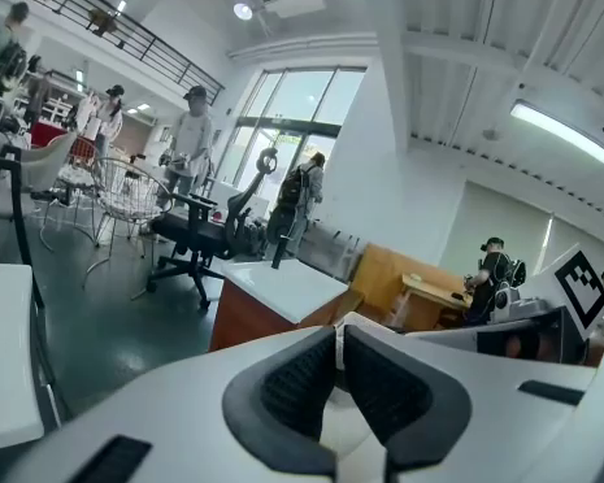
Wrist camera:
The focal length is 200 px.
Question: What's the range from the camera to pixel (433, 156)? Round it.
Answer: The camera is 304 cm from pixel (433, 156).

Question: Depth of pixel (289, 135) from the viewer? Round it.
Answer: It's roughly 497 cm from the lens.

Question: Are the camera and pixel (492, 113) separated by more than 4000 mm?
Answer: no

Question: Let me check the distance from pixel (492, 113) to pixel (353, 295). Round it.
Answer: approx 351 cm

